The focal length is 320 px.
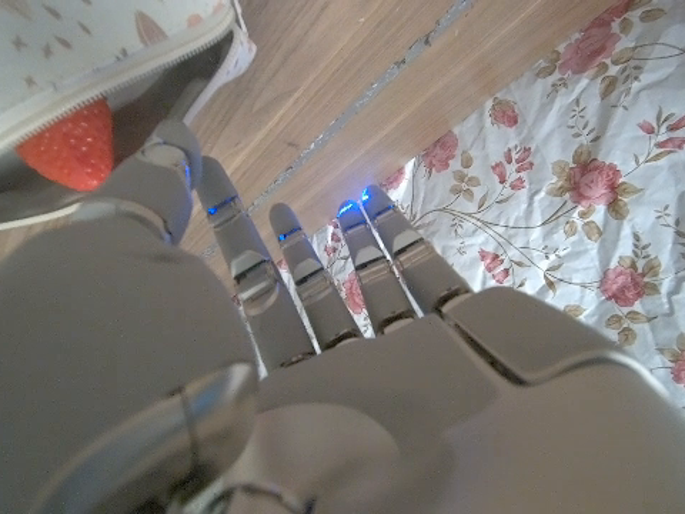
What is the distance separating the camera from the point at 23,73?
10.1 centimetres

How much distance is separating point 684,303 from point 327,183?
1.463 ft

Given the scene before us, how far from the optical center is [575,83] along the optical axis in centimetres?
41.9

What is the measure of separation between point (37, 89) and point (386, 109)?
28.9cm

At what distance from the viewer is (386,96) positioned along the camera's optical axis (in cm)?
31.2

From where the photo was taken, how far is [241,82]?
202 mm

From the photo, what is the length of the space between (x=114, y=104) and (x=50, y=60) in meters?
0.067

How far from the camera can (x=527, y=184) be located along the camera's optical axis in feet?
1.492

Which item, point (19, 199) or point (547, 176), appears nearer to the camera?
point (19, 199)

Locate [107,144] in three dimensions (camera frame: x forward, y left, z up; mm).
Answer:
(145, 107, 47)

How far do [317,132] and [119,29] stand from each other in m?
0.203

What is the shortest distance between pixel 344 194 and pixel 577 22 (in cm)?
35.0

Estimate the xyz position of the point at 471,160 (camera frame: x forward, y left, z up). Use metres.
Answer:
(0.491, -0.197, 0.134)

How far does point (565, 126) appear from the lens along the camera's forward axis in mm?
426

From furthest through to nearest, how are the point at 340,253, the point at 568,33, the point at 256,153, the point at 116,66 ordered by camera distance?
the point at 340,253, the point at 568,33, the point at 256,153, the point at 116,66

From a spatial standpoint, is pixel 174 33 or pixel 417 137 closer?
pixel 174 33

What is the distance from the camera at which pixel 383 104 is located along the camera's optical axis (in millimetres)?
325

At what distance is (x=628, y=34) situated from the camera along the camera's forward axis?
1.284 ft

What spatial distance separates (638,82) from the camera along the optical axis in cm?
38.4

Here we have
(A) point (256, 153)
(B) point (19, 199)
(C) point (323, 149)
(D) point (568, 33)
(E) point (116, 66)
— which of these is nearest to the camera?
(E) point (116, 66)

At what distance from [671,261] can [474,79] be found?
0.304 meters

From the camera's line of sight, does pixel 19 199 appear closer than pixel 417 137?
Yes

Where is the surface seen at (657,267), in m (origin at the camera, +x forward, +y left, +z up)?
(0.388, -0.377, -0.012)
